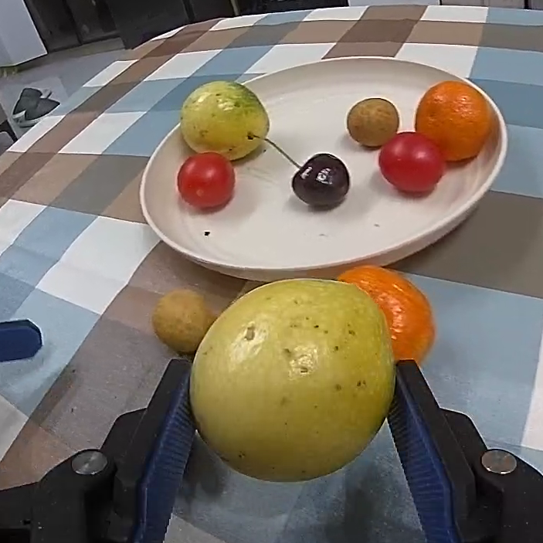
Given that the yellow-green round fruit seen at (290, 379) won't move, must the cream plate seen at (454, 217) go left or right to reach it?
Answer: left
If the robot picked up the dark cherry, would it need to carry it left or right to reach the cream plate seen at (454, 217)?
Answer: right
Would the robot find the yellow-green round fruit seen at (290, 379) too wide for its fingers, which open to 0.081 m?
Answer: no
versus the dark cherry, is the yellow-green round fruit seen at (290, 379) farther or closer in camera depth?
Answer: closer
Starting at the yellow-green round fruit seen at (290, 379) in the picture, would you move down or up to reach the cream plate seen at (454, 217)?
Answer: up
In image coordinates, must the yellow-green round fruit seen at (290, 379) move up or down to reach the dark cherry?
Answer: up
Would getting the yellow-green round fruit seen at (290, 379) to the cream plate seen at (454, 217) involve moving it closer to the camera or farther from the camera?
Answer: farther
